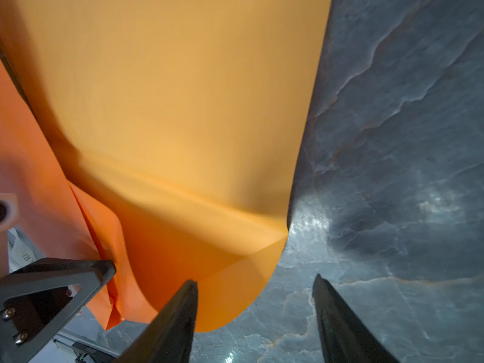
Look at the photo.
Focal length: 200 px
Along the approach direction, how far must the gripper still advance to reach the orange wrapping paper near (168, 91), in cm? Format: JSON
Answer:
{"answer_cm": 6.1}
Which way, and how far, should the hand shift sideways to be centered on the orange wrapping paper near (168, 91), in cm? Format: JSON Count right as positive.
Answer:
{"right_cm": -4.7}
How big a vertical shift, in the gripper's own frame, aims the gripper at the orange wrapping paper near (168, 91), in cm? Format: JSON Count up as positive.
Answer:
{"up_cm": 7.5}
